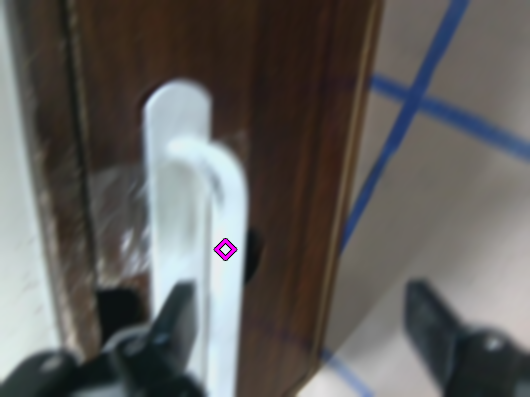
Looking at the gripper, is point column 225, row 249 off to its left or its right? My answer: left.
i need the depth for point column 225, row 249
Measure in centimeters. It's about 14.4 centimeters away.
